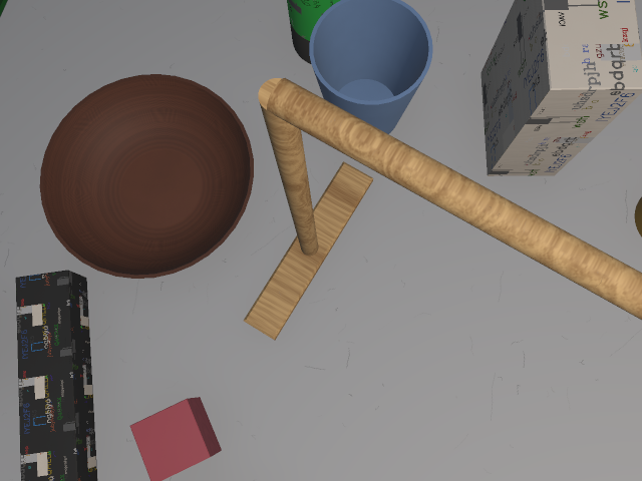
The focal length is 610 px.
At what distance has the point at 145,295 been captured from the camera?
516 mm

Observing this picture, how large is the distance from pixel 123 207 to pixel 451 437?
1.095 feet

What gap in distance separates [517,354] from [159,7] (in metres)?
0.45

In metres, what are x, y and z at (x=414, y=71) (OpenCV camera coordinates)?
(0.074, -0.133, 0.483)

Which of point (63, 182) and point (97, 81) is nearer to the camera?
point (63, 182)

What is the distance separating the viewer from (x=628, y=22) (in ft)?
1.25

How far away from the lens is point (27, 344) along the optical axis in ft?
1.55

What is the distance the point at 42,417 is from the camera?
18.05 inches

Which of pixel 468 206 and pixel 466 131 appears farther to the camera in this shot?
pixel 466 131

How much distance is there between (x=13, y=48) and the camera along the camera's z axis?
0.57 metres

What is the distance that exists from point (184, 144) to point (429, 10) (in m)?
0.26

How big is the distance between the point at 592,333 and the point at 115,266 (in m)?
0.39

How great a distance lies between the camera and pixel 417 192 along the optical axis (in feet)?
0.74

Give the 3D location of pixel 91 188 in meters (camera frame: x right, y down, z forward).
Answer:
(-0.198, -0.045, 0.527)

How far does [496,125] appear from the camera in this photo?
500 millimetres

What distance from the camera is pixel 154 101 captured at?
0.53 m

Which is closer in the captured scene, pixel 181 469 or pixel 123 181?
pixel 181 469

